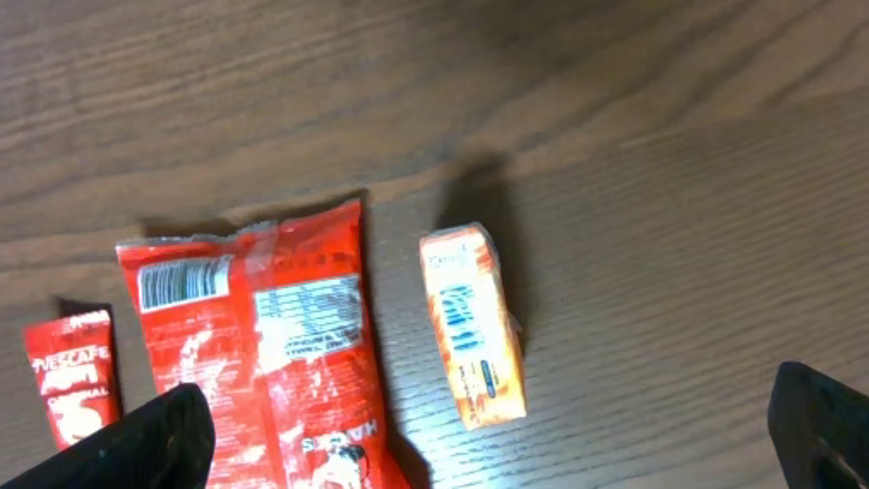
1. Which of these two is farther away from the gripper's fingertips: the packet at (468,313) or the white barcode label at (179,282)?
the white barcode label
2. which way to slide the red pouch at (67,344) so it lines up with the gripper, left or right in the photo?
right
